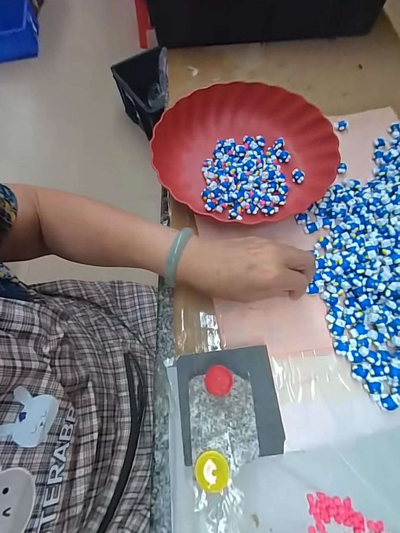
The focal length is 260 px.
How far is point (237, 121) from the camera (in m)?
0.352
